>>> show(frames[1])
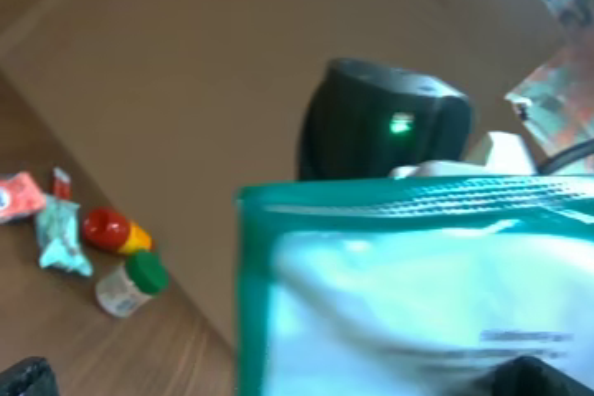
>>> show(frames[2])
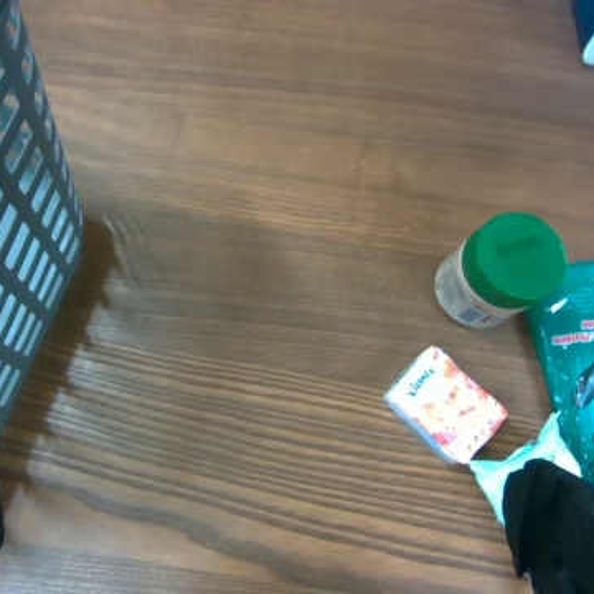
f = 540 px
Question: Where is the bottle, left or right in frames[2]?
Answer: right

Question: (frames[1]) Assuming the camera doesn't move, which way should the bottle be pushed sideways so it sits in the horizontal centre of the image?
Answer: right

